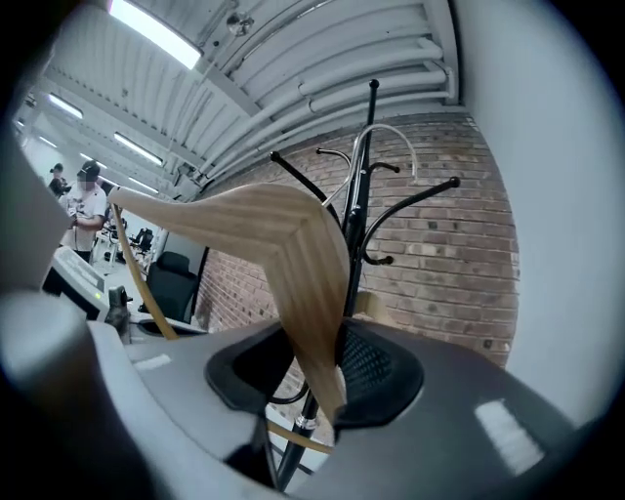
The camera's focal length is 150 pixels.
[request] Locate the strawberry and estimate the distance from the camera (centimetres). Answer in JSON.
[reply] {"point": null, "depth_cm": null}
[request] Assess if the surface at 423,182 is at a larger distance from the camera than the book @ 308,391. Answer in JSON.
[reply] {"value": null}
[request] I'd like the distance from the camera to the surface at 303,342. Measure in centimetres. Answer in JSON.
[reply] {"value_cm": 9}
